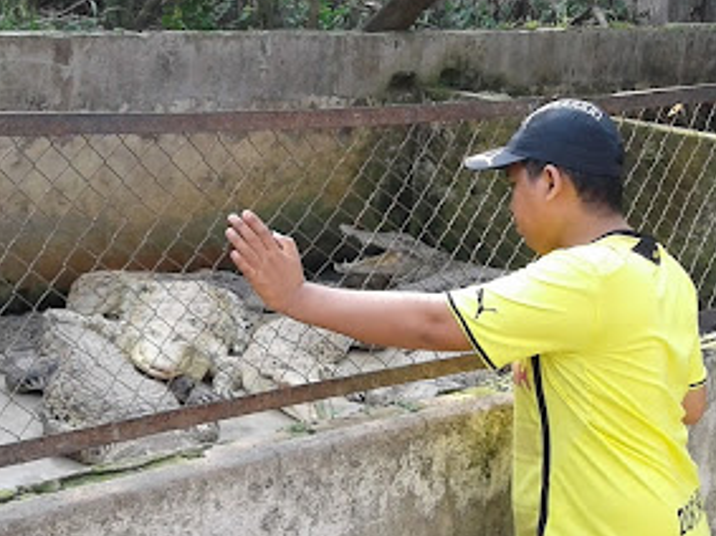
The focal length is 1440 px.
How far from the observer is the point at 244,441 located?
10.2ft

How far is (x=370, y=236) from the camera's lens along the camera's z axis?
8.03 m

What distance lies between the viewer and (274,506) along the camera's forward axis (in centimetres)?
304

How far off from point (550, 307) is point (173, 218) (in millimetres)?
5917

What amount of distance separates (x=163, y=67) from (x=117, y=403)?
2733mm

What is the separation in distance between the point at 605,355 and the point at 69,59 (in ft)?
18.2

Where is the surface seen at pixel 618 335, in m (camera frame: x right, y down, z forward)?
(0.48, 0.12, 2.68)

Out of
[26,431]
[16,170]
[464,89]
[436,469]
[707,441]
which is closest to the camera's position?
[436,469]

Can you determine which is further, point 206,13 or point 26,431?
point 206,13

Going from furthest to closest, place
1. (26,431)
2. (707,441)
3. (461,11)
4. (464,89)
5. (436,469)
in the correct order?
(461,11), (464,89), (26,431), (707,441), (436,469)

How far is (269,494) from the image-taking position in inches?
119

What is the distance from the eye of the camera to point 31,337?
274 inches

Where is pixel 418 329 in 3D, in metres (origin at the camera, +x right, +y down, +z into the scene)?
(0.11, 0.11, 2.61)

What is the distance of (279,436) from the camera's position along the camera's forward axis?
3132 millimetres

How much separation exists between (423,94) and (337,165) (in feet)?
2.94

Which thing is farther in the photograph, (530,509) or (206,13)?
(206,13)

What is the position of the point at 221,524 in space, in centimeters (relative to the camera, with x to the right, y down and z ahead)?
(-28, 53, 295)

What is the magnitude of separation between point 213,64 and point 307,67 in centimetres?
64

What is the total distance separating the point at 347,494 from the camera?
3.17 m

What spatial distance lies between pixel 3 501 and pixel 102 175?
5.28 m

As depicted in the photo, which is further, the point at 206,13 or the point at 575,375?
the point at 206,13

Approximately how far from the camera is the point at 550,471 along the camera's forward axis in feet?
9.25

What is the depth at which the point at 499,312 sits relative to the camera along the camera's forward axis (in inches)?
102
